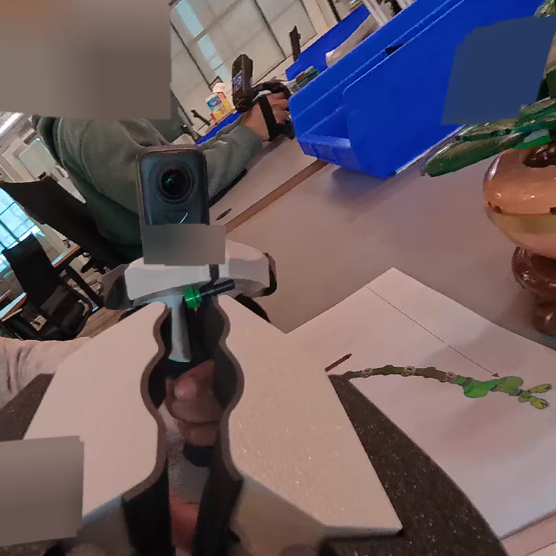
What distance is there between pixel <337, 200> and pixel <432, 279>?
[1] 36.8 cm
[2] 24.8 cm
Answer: [2] 24.8 cm
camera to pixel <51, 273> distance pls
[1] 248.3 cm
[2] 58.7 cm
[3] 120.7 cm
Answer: [1] 248.3 cm
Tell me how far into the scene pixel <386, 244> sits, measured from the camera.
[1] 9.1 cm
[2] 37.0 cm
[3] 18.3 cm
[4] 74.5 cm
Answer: [2] 37.0 cm
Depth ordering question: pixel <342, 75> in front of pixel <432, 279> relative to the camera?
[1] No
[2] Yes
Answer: [1] No
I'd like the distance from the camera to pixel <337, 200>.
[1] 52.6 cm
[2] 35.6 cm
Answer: [1] 52.6 cm
